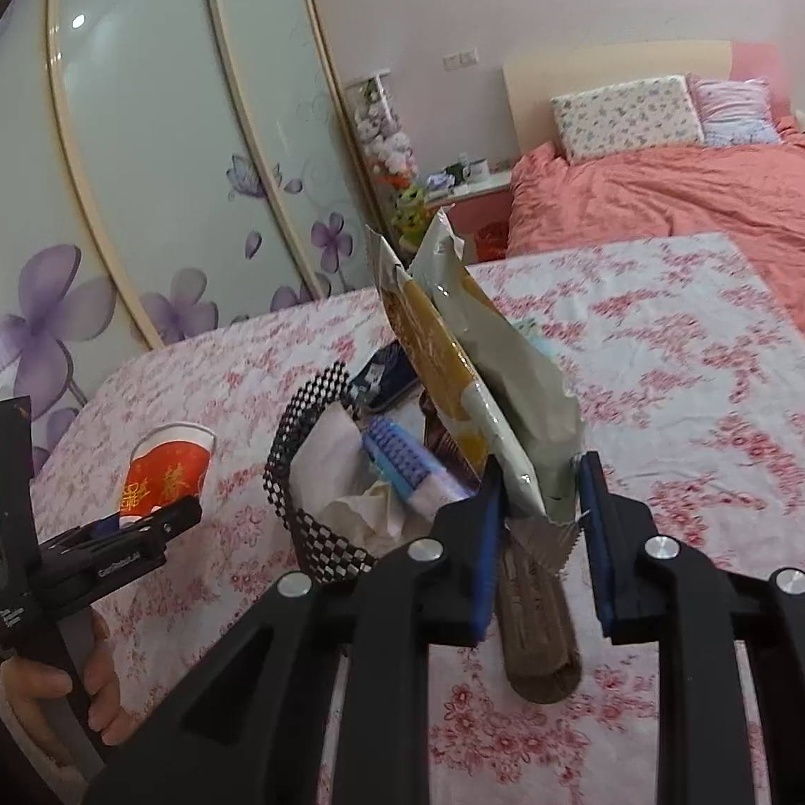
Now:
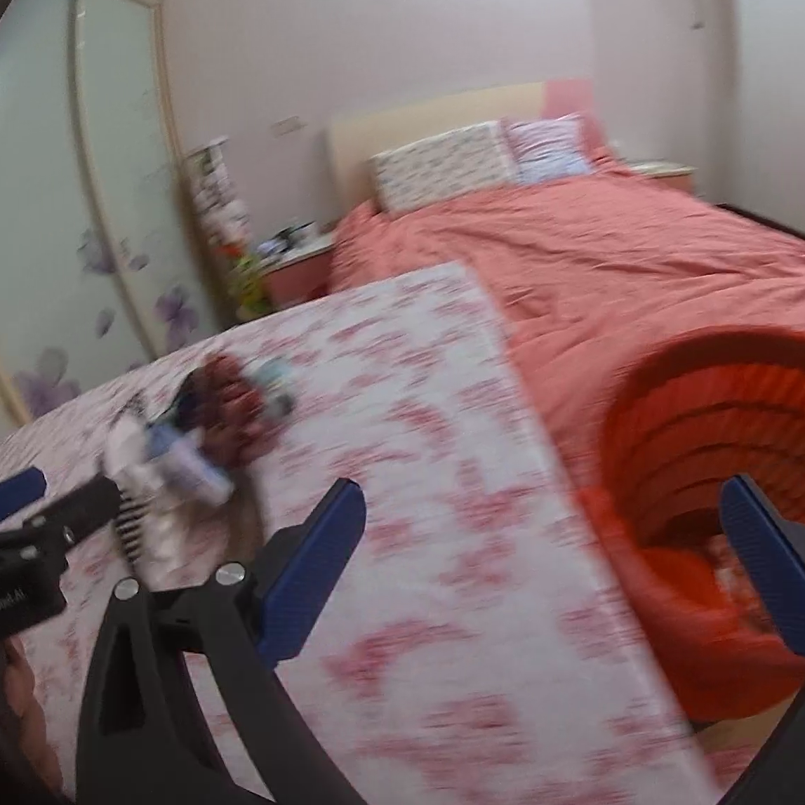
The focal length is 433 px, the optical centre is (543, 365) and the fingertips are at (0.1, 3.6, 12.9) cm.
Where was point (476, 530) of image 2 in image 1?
out of view
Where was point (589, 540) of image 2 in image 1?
out of view
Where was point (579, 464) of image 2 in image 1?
out of view
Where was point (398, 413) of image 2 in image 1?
[724, 436]
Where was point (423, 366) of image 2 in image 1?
[737, 373]
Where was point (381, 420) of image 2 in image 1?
[704, 443]
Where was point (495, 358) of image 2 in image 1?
out of view
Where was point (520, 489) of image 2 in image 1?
out of view
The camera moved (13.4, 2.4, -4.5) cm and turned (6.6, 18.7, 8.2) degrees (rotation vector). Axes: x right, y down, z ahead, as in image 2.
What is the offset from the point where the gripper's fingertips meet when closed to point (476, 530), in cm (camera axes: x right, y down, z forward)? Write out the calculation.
In image 1: out of view, so can't triangulate
Depth by eye ≈ 20.4 cm
Right of the camera ≈ -3.4 cm
Down from the camera ≈ 8.3 cm
Offset = (right, down, depth) - fingertips = (-3.4, 8.3, 20.4) - (0.1, 3.6, 12.9) = (-3.5, 4.7, 7.5) cm
Between the fingers? no
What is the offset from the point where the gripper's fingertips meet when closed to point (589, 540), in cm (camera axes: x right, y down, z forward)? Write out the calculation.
In image 1: out of view, so can't triangulate
Depth by eye ≈ 19.7 cm
Right of the camera ≈ 2.2 cm
Down from the camera ≈ 8.5 cm
Offset = (right, down, depth) - fingertips = (2.2, 8.5, 19.7) - (0.1, 3.6, 12.9) = (2.1, 4.9, 6.8) cm
Between the fingers? no
